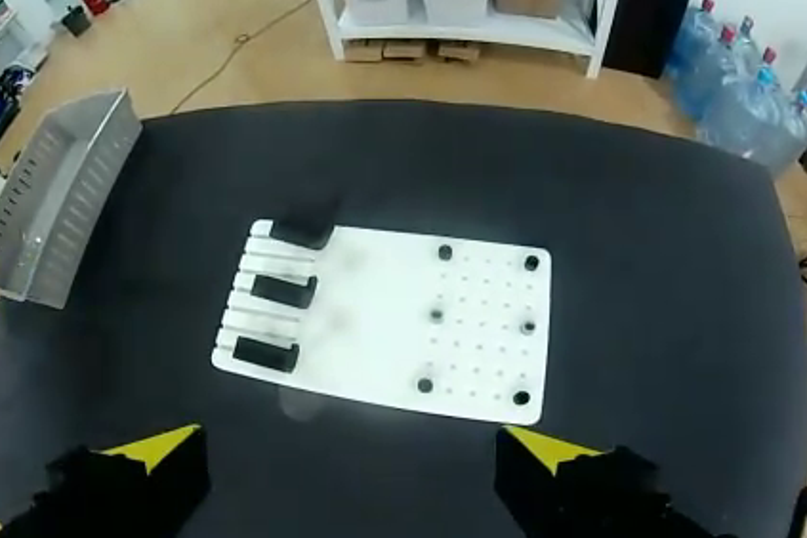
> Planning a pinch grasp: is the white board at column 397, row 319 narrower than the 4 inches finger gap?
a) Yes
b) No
b
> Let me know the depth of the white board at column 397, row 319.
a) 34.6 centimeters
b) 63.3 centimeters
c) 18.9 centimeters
a
